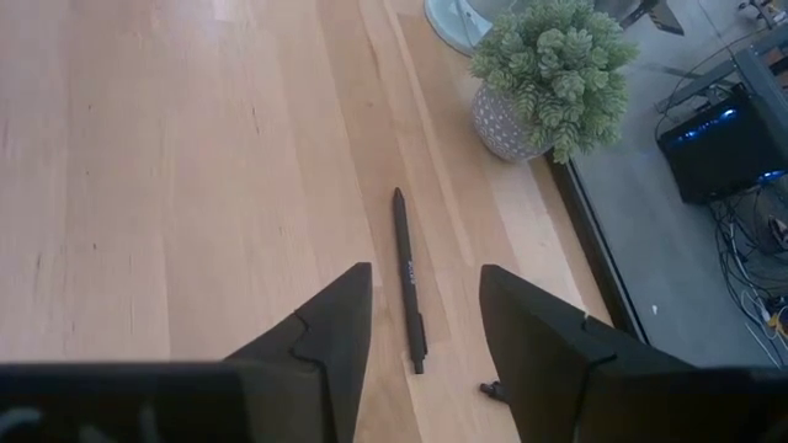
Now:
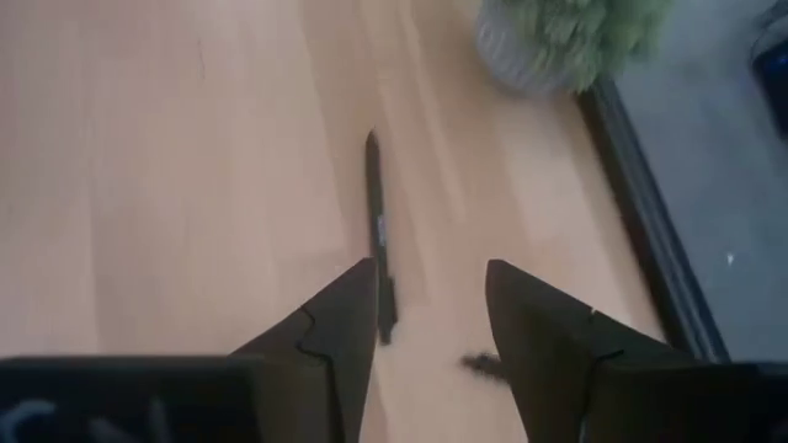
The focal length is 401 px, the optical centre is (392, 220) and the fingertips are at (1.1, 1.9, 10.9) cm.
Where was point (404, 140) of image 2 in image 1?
[422, 197]
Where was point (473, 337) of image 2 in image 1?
[486, 368]
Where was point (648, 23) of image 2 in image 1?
[612, 118]
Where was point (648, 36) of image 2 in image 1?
[611, 126]
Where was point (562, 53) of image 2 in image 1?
[551, 134]
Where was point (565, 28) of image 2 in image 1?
[555, 116]
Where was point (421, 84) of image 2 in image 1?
[432, 150]
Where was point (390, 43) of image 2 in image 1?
[407, 116]
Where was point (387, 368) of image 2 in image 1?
[420, 395]
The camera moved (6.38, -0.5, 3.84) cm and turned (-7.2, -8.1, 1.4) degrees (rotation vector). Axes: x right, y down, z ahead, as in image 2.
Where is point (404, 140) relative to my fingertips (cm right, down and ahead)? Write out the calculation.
Match in image 1: (422, 197)
Lens distortion: small
With the camera's turn undone = (422, 197) rotated by (7.2, 8.1, -1.4) degrees = (480, 143)
Disparity in x = 480 − 404 = 76 px
Pixels from centre = 480 − 392 = 88 px
Depth = (focal length × move right − pixels from centre × move ahead) ÷ disparity = (401 × 6.38 − 88 × 3.84) ÷ 76 = (2558.38 − 337.92) ÷ 76 = 2220.46 ÷ 76 = 29.2 cm
Right of the camera = (x − centre x) × depth ÷ focal length = (404 − 392) × 29.2 ÷ 401 = 0.9 cm
Down from the camera = (y − centre y) × depth ÷ focal length = (140 − 220) × 29.2 ÷ 401 = -5.8 cm
From the fingertips = (right, down, depth) − fingertips = (0.9, -5.8, 29.2) − (1.1, 1.9, 10.9) = (-0.2, -7.7, 18.3) cm
Between the fingers? no
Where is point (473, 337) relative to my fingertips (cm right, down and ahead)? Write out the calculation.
Match in image 1: (486, 368)
Lens distortion: small
With the camera's turn undone = (486, 368) rotated by (7.2, 8.1, -1.4) degrees = (547, 315)
Disparity in x = 547 − 473 = 74 px
Pixels from centre = 547 − 392 = 155 px
Depth = (focal length × move right − pixels from centre × move ahead) ÷ disparity = (401 × 6.38 − 155 × 3.84) ÷ 74 = (2558.38 − 595.2) ÷ 74 = 1963.18 ÷ 74 = 26.5 cm
Right of the camera = (x − centre x) × depth ÷ focal length = (473 − 392) × 26.5 ÷ 401 = 5.4 cm
Down from the camera = (y − centre y) × depth ÷ focal length = (337 − 220) × 26.5 ÷ 401 = 7.7 cm
From the fingertips = (right, down, depth) − fingertips = (5.4, 7.7, 26.5) − (1.1, 1.9, 10.9) = (4.3, 5.8, 15.6) cm
Between the fingers? no
